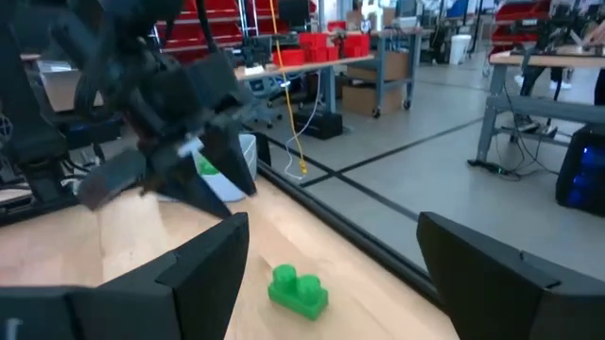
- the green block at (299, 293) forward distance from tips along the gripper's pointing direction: 0.16 m
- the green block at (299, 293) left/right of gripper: Left
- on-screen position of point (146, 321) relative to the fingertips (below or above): Below
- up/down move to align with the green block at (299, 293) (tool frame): Down by 0.18 m
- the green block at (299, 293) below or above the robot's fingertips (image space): Below
